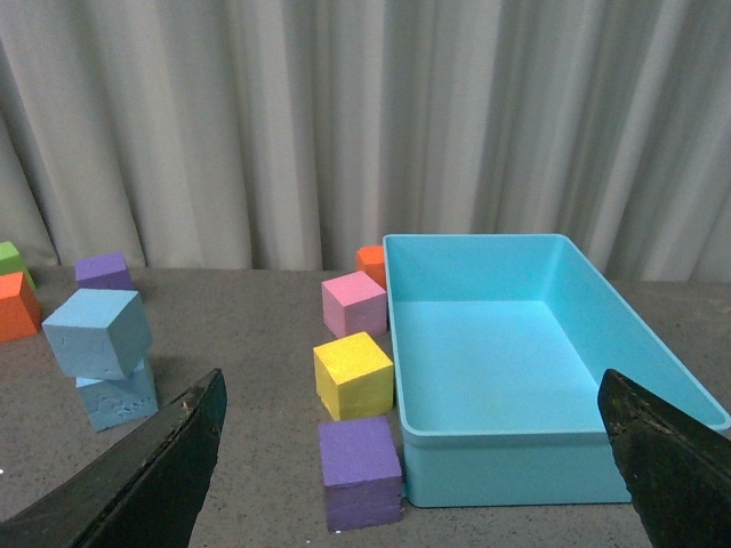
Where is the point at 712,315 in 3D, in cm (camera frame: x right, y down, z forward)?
(47.8, 5.0, 62.2)

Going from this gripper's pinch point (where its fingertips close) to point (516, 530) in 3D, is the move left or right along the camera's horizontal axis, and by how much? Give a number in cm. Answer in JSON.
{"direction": "right", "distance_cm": 11.1}

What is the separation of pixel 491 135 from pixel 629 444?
61.2 cm

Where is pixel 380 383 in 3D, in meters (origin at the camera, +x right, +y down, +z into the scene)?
(0.014, 0.099, 0.437)

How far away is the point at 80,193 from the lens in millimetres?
657

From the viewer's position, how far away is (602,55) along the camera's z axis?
1.959 ft

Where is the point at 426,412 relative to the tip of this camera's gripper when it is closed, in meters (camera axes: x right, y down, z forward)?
(0.053, 0.113, 0.360)

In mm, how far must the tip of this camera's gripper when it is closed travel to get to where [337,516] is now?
295

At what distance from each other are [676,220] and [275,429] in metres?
0.63

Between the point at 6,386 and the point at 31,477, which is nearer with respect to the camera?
the point at 31,477

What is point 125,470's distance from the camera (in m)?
0.07

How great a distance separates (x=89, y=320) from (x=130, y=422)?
0.13 metres

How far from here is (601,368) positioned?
1.619 feet

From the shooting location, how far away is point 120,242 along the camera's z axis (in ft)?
2.33

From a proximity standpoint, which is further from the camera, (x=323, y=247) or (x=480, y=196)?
(x=323, y=247)

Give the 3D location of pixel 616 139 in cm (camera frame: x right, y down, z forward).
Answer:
(35.5, -19.8, 64.0)

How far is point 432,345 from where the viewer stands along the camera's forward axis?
1.829 feet

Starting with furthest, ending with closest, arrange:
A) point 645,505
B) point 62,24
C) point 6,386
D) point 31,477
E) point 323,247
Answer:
point 323,247 > point 62,24 > point 6,386 > point 31,477 > point 645,505

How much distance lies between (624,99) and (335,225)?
450mm

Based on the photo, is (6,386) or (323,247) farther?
(323,247)

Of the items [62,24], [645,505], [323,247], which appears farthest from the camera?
[323,247]

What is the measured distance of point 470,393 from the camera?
486 mm

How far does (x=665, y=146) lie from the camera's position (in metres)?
0.65

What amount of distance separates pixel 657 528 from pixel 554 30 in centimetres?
65.4

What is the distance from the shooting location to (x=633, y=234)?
0.72 m

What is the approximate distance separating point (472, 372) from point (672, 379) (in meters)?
0.19

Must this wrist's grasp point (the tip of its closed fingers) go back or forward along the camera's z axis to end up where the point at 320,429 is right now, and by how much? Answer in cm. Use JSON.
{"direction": "forward", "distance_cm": 26.8}
